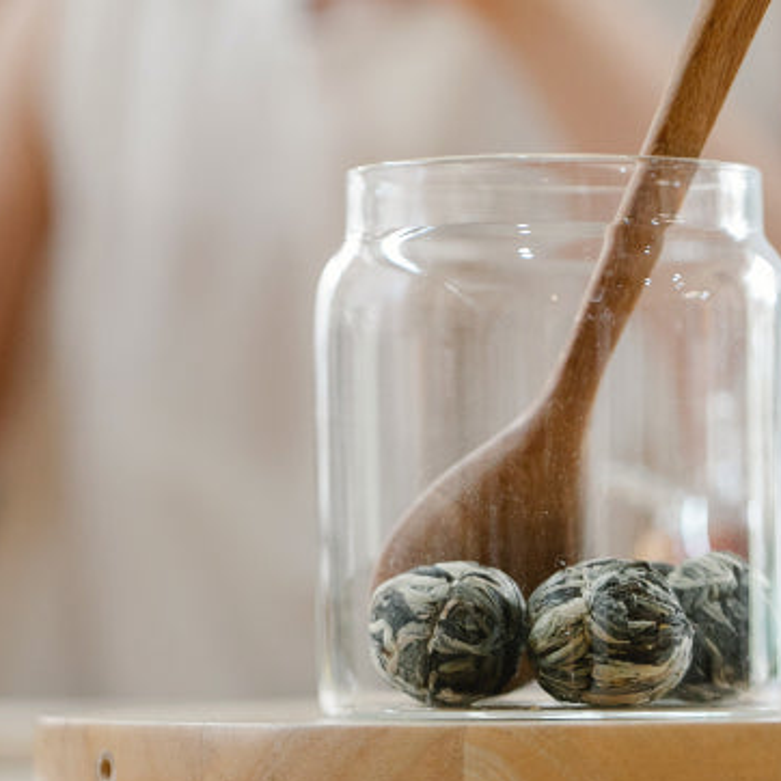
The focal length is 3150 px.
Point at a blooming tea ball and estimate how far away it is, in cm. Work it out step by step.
Pixel: (447, 633)
Endpoints: (372, 637), (525, 628)
Size in the image = √((525 − 372)² + (637 − 628)²) = 153 px
Physical size ≈ 2.5 cm
Depth = focal length × physical size / size in the image = 3150 × 2.5 / 153 = 51.5 cm
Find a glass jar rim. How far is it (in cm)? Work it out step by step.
Pixel: (549, 193)
Endpoints: (350, 193), (760, 193)
Size in the image = 760 − 350 = 410 px
Physical size ≈ 6.9 cm
Depth = focal length × physical size / size in the image = 3150 × 6.9 / 410 = 53.0 cm
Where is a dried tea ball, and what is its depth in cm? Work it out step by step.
Pixel: (609, 633)
Endpoints: (527, 622), (691, 641)
Size in the image = √((691 − 527)² + (641 − 622)²) = 165 px
Physical size ≈ 2.6 cm
Depth = focal length × physical size / size in the image = 3150 × 2.6 / 165 = 49.6 cm
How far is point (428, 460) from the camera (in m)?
0.55
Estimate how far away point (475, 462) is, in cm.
53.0
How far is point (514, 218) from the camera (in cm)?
53.0
